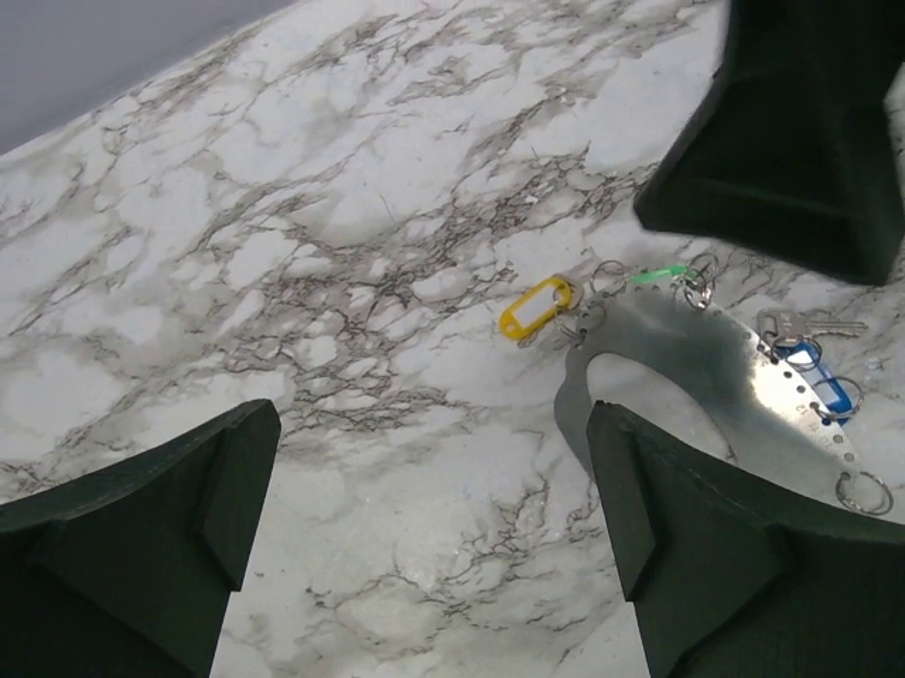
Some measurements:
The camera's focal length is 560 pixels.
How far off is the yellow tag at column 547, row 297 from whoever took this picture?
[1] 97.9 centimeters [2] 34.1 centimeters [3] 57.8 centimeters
2
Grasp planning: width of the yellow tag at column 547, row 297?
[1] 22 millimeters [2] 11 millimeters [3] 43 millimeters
1
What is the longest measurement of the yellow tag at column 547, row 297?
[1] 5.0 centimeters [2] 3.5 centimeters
1
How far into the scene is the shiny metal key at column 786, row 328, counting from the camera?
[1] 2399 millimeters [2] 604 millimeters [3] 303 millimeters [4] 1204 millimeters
3
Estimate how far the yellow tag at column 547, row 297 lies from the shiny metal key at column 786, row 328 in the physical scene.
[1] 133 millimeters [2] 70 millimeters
1
